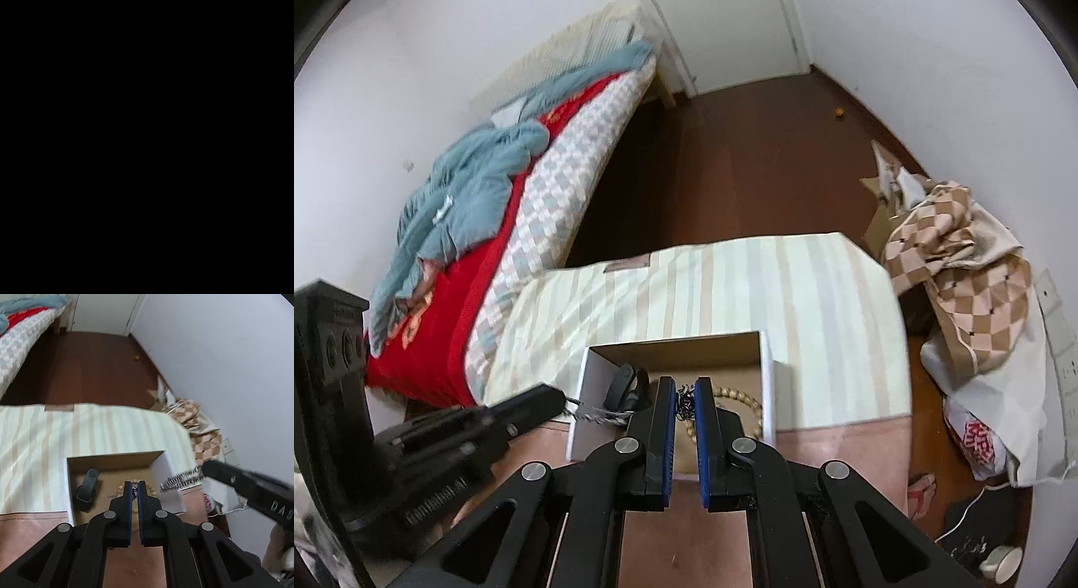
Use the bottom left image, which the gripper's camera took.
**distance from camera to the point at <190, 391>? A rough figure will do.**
1.04 metres.

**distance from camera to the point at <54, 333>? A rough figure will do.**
1.28 metres.

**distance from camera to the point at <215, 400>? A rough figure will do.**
0.86 metres.

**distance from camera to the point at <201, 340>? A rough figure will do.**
0.84 metres.

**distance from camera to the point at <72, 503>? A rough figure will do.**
0.18 metres.

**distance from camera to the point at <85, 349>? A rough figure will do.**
1.26 metres.

